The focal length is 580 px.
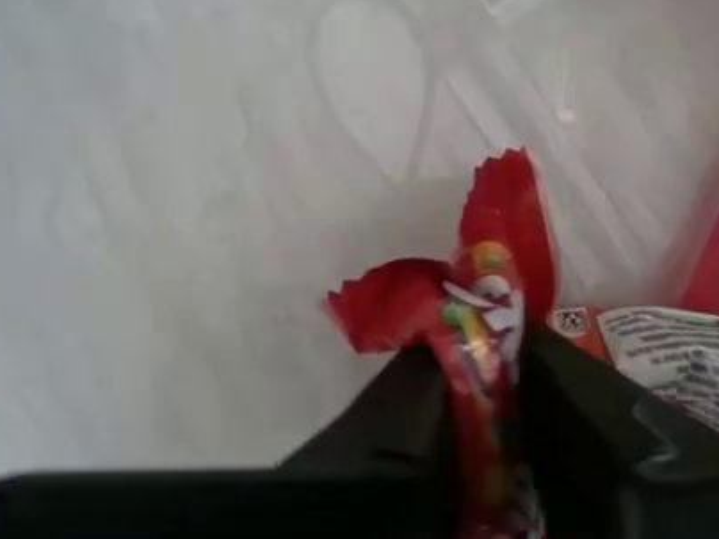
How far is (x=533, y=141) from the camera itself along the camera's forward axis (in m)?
0.122

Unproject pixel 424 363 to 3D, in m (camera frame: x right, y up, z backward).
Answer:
(0.010, -0.014, -0.084)

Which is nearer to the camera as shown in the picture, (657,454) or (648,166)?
(657,454)

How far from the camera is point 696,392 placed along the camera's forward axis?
10.0 centimetres

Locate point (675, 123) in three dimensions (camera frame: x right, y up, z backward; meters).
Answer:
(0.069, 0.032, -0.118)

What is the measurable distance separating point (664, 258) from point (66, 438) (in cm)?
13.9

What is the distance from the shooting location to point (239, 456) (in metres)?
0.134

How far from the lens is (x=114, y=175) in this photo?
5.28 inches

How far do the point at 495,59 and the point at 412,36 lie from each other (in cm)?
1.9

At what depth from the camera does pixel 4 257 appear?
0.138 m

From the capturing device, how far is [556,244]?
0.403ft

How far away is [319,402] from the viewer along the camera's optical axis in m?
0.131

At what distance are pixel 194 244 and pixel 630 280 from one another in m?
0.097

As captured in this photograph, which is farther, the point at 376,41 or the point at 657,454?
the point at 376,41

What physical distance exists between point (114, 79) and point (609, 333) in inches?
4.66

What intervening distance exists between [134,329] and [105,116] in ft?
0.156

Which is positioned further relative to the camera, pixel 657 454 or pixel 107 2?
pixel 107 2

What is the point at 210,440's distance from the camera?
0.134 metres

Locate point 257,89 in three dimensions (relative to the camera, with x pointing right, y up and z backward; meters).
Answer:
(-0.022, 0.040, -0.129)

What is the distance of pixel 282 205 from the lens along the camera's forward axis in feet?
0.426
